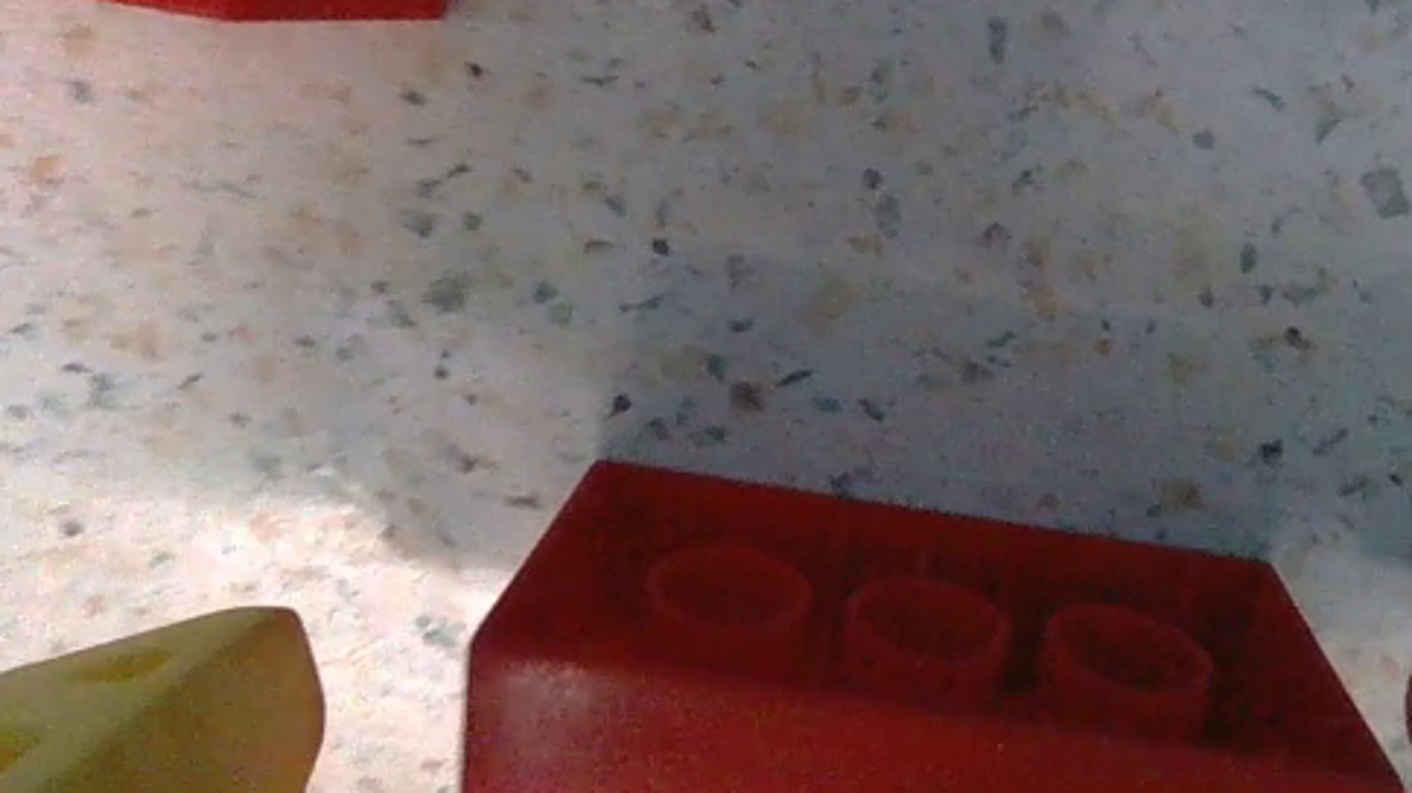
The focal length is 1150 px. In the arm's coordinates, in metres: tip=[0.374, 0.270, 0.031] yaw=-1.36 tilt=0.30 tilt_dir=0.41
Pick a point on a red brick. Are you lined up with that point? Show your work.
Red brick: pixel (929, 698)
Going straight down, the gripper lands at: (861, 665)
Error right in the picture ~ 0.006 m
Error up in the picture ~ 0.005 m, ignoring height (the point only appears below the landing spot because of the viewpoint)
Picture right, in the arm's axes = (cos(yaw), sin(yaw)) = (cos(-1.36), sin(-1.36)) = (0.209, -0.978)
Picture up, in the arm's axes = (-sin(yaw), cos(yaw)) = (0.978, 0.209)
Move = error right * picture right + error up * picture up = 0.006 * (0.209, -0.978) + 0.005 * (0.978, 0.209) = (0.006, -0.005) m
Target = tip + move = (0.374, 0.270) + (0.006, -0.005) = (0.380, 0.265) m
Length of the move = sqrt(0.006**2 + (-0.005)**2) = 0.008 m
Lined up (within 0.02 m)? 0.008 < 0.02, so yes
